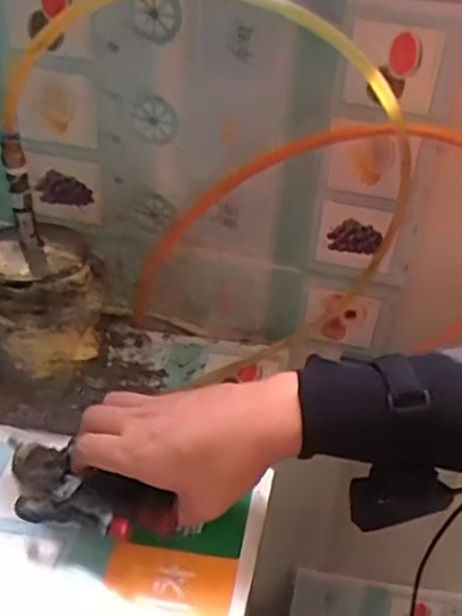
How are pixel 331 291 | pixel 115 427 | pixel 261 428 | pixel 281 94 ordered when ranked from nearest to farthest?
pixel 261 428 < pixel 115 427 < pixel 281 94 < pixel 331 291

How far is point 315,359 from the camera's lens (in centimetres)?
66.2

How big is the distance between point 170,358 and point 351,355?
0.565 feet

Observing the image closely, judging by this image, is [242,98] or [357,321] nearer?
[242,98]

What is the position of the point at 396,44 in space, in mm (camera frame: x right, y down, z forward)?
(119, -188, 495)

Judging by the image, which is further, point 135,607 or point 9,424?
point 9,424

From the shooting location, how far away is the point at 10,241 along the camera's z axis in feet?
1.800

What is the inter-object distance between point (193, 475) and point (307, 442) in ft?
0.246

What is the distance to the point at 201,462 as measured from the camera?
424 mm

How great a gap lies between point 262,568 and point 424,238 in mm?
517

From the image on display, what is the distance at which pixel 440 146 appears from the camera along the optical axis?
492 mm

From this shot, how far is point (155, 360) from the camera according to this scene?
2.058 feet

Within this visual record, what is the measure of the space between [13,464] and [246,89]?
0.330 metres

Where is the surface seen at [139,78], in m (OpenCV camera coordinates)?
(-0.070, -0.179, 0.554)

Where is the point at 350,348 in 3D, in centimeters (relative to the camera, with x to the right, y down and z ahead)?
(11.5, 4.0, 64.9)

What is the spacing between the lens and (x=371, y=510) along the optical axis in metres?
0.449

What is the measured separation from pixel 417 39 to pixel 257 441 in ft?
1.004

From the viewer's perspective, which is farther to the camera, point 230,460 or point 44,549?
point 44,549

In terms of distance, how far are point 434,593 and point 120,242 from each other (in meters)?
0.595

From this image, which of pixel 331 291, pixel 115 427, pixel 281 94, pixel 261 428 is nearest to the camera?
pixel 261 428

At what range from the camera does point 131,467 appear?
0.441 m

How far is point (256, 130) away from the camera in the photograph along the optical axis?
54.9cm

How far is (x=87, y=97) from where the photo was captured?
0.569 m
